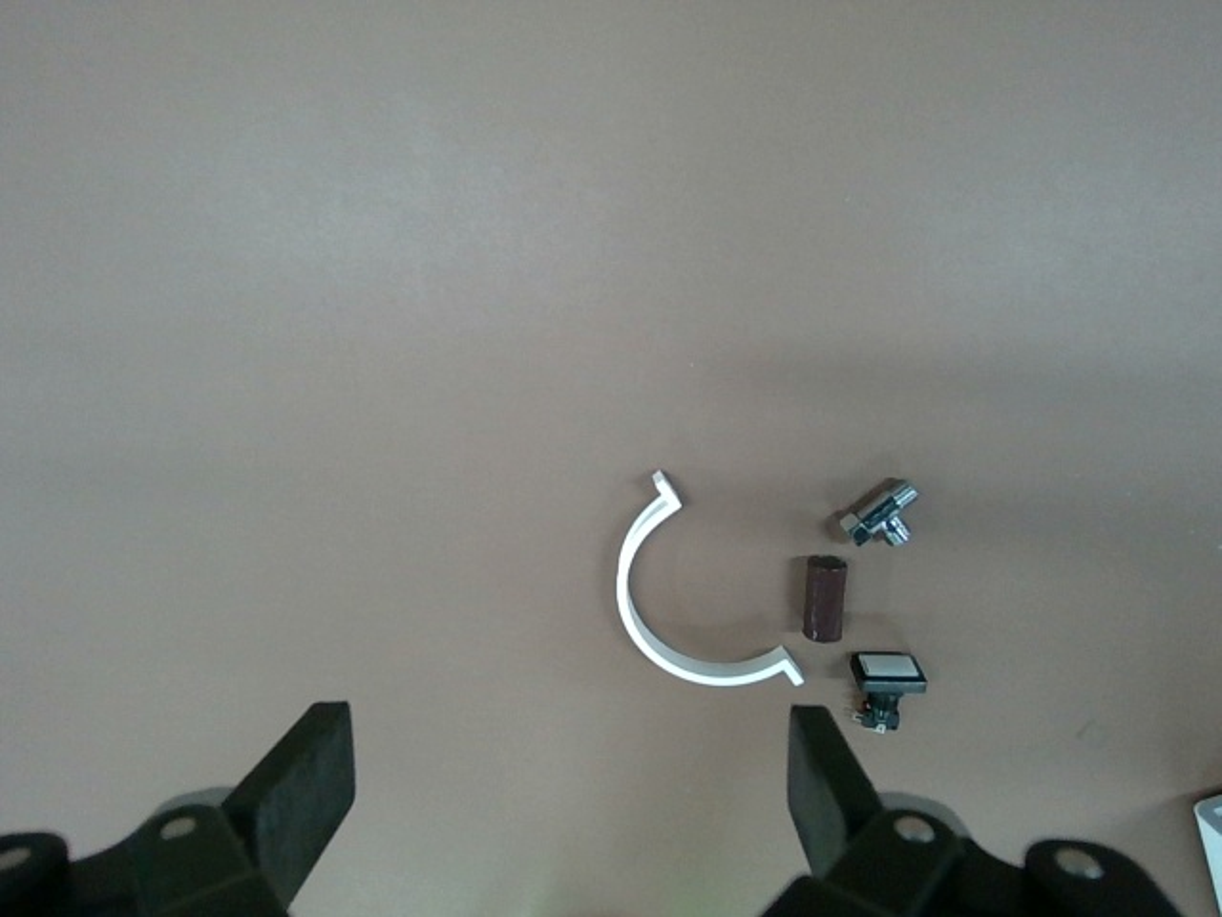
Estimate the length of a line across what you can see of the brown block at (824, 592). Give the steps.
True span ≈ 6.6 cm
Edge pixels: (821, 643), (827, 557)
Apparent span = √((827 − 821)² + (643 − 557)²) = 86 px
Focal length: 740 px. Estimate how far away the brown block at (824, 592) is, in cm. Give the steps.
Distance = focal length × true span ÷ apparent span = 740 × 6.6 ÷ 86 = 56.8 cm
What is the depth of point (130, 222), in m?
0.528
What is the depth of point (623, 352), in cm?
54.0
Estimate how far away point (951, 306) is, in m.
0.524
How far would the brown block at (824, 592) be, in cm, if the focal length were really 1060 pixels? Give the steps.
Distance = focal length × true span ÷ apparent span = 1060 × 6.6 ÷ 86 = 81.3 cm
